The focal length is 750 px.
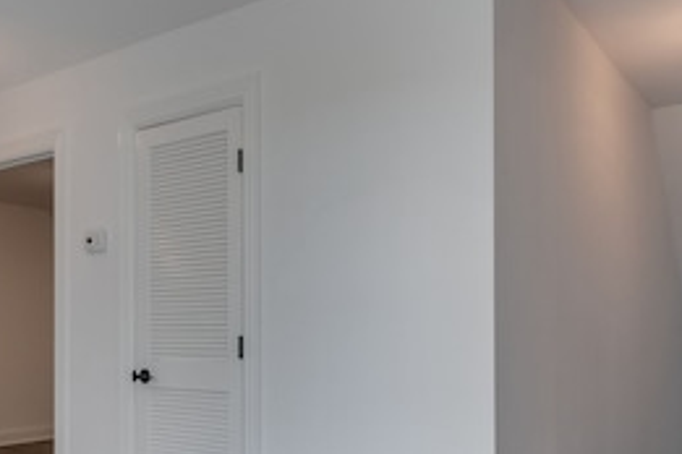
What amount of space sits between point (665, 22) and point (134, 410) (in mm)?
2854

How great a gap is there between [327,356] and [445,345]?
454mm

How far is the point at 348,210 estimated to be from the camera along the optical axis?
2.78 metres

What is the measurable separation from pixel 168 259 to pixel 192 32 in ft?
3.23

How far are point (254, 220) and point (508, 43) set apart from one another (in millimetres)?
1094

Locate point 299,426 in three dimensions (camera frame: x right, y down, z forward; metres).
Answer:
(-0.17, 0.76, 2.80)

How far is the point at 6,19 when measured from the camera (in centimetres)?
311

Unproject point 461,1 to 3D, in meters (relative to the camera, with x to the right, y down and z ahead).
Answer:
(0.37, -0.73, 2.66)

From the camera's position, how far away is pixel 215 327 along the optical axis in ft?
10.2

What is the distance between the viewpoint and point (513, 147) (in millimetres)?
2736

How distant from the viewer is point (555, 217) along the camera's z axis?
3125 mm

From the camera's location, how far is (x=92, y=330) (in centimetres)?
348

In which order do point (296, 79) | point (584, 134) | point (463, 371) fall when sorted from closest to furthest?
point (463, 371) < point (296, 79) < point (584, 134)

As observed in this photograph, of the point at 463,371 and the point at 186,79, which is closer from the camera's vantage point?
the point at 463,371

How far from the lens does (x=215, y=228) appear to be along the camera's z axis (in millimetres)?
3139

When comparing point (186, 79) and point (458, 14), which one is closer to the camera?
point (458, 14)

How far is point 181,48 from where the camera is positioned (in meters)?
3.32

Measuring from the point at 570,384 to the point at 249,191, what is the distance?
154 centimetres

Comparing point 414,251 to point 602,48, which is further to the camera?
point 602,48

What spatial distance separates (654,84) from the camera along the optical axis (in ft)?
14.6

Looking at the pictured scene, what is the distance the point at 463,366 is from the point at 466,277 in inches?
11.4

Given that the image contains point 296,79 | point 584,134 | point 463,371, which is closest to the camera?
point 463,371

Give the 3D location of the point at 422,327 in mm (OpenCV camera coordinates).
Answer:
(260, 350, 2600)
